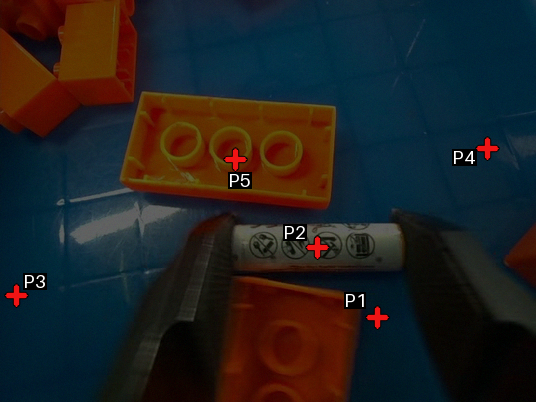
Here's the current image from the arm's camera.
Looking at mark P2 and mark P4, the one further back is mark P4.
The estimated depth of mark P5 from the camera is 0.114m.
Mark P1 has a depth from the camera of 0.102m.
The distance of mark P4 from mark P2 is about 0.077m.
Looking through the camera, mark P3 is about 0.106m away.
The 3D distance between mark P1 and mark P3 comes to 0.116m.
